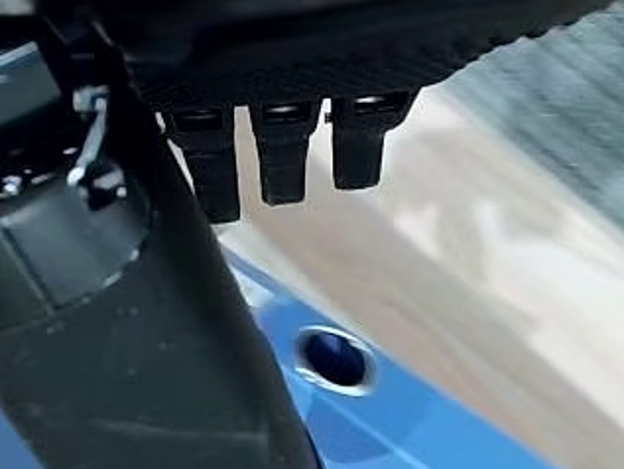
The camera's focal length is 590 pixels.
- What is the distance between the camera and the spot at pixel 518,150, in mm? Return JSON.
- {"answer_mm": 520}
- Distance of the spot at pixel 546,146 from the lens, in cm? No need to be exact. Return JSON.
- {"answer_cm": 52}
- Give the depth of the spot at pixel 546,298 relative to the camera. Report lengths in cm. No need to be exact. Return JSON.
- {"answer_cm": 53}
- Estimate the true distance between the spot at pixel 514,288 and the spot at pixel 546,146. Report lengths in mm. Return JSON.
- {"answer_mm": 117}
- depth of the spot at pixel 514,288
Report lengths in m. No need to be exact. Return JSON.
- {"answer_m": 0.54}
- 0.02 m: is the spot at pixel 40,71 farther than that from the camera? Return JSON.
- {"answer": true}
